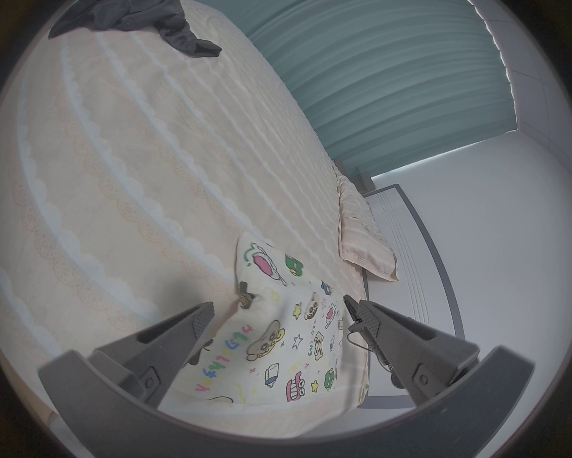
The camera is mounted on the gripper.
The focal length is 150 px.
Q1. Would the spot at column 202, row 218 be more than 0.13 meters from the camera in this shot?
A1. Yes.

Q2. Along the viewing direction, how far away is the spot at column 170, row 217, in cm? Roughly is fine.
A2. 13 centimeters.

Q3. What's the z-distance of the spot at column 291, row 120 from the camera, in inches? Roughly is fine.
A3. 23 inches.

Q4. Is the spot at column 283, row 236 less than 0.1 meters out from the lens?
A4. No.

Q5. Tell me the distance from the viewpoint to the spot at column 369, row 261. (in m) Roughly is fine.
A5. 0.65 meters.

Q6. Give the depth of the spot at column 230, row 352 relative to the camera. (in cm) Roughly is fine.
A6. 11 centimeters.

